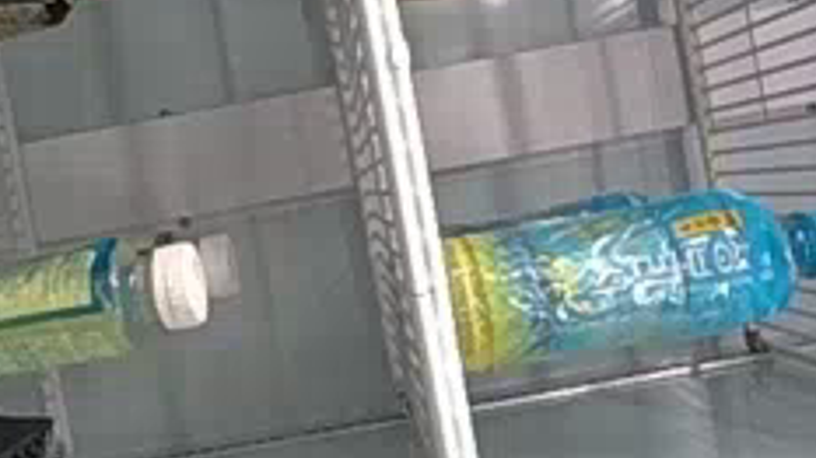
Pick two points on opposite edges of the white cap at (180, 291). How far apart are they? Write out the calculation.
True span: about 3.9 cm
Edges: (180, 246), (180, 330)
Span in pixels = 330 - 246 = 84 px
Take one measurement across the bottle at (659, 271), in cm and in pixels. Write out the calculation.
True span: about 6.2 cm
Edges: (649, 205), (671, 339)
Span in pixels = sqrt((671 - 649)^2 + (339 - 205)^2) = 136 px
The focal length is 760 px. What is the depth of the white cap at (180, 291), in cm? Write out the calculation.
Depth = focal length * true span / span in pixels = 760 * 3.9 / 84 = 35.3 cm
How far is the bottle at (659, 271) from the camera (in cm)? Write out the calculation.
Depth = focal length * true span / span in pixels = 760 * 6.2 / 136 = 34.6 cm
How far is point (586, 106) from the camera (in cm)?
61.5
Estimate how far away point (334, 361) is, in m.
0.637
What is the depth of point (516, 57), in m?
0.616
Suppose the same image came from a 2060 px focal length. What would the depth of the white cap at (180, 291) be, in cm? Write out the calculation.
Depth = focal length * true span / span in pixels = 2060 * 3.9 / 84 = 95.6 cm
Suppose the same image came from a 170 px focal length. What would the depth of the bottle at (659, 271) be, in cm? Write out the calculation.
Depth = focal length * true span / span in pixels = 170 * 6.2 / 136 = 7.8 cm
